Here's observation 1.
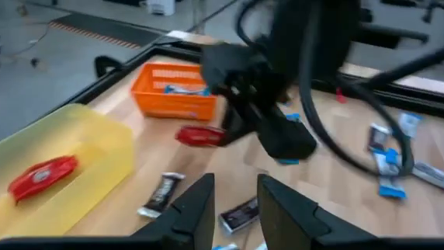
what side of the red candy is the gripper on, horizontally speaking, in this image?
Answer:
Right.
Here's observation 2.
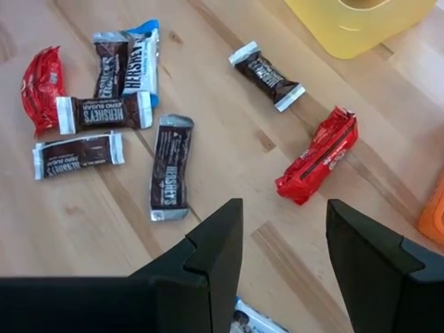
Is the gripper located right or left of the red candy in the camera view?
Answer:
Left.
